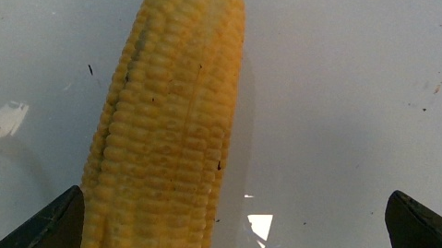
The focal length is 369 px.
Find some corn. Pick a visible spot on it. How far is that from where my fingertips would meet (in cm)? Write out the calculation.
Where the fingertips would meet: at (232, 202), depth: about 10.0 cm
Corn: at (162, 161), depth: about 11.8 cm
Forward = object depth - fingertip depth = 11.8 - 10.0 = 1.8 cm
Right of the fingertips: about -2.1 cm
Down from the fingertips: about -0.9 cm
Distance = sqrt(forward^2 + right^2 + down^2) = sqrt(1.8^2 + (-2.1)^2 + (-0.9)^2) = 2.9 cm
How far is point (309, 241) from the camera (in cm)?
16.7
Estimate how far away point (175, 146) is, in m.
0.12
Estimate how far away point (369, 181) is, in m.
0.17
